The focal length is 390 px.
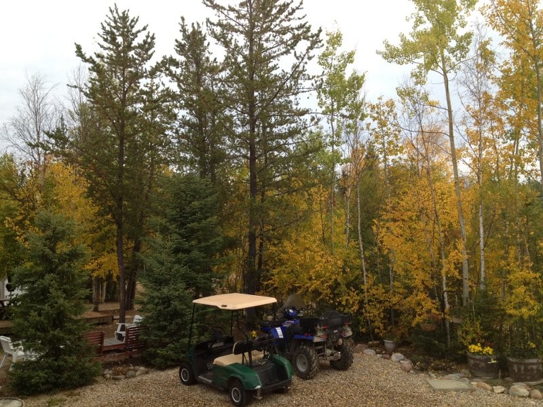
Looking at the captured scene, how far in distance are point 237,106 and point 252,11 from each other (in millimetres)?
3029

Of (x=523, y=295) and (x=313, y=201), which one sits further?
(x=313, y=201)

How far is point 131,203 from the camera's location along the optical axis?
12438mm

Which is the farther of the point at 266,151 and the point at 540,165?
the point at 266,151

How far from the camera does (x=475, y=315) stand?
8.48 meters

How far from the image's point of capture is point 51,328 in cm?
734

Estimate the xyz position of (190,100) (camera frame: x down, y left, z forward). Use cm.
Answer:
(-338, 265, 1273)

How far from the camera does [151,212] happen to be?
493 inches

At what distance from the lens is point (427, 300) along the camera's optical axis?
9180 mm

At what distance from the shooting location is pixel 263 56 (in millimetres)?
12273

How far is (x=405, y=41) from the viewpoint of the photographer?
10.1m

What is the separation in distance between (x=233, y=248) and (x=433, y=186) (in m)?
6.46

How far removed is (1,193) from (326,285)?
48.4 feet

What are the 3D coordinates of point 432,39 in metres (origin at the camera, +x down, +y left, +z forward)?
(-3.99, -3.93, 9.50)

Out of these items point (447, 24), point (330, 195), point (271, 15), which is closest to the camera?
point (447, 24)

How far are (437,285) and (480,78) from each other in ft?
17.2

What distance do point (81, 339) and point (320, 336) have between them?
483 cm

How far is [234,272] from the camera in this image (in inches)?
571

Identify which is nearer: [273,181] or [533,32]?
[533,32]

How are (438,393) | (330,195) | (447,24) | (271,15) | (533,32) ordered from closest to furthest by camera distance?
(438,393) < (533,32) < (447,24) < (271,15) < (330,195)

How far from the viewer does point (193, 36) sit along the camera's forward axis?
44.7ft

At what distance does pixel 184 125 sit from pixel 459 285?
976cm

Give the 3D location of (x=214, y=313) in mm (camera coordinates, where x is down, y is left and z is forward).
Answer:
(2915, 1516, 10305)
